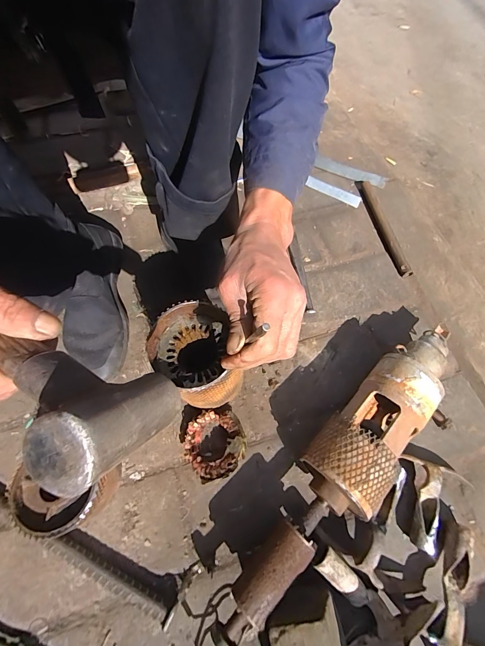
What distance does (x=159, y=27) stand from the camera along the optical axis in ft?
0.664

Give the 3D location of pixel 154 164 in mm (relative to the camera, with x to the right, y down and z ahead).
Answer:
(-103, -188, 361)

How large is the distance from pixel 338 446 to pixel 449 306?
1.222 ft

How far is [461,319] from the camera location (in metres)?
0.557

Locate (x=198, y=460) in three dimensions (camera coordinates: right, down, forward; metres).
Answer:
(-0.059, 0.185, 0.450)

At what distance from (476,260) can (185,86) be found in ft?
2.936

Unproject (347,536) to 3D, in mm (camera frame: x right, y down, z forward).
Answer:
(142, 283, 442)

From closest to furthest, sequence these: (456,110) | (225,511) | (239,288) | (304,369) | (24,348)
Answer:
(24,348) < (239,288) < (225,511) < (304,369) < (456,110)

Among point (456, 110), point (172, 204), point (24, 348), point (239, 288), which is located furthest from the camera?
point (456, 110)

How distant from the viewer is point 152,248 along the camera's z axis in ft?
2.025

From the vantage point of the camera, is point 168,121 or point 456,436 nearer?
point 168,121

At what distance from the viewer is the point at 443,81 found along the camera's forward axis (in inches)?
47.68

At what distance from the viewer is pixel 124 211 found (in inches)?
25.54

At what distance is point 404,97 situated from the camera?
115.6cm

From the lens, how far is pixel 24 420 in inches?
19.75

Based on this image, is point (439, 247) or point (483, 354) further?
point (439, 247)

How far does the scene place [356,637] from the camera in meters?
0.405

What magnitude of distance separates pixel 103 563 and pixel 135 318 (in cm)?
33.5

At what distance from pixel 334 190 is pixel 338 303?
29.4 cm

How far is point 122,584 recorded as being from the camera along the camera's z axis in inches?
16.19

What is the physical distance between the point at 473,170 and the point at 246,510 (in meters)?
1.204

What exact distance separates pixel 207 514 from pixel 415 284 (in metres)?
0.527

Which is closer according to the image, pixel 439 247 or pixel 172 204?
pixel 172 204
